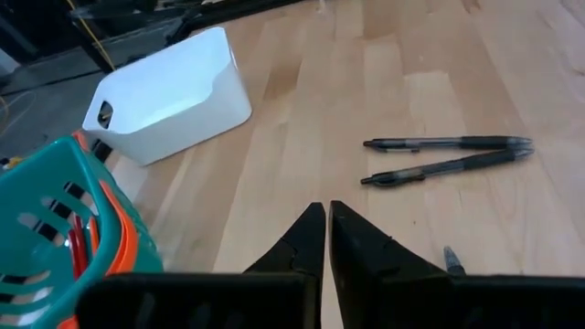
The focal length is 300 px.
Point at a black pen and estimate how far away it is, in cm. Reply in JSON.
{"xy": [390, 178], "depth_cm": 26.7}
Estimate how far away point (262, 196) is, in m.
0.31
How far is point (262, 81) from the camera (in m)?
0.45
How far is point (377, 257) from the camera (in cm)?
6.6
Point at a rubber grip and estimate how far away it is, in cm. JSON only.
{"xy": [472, 142], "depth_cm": 26.8}
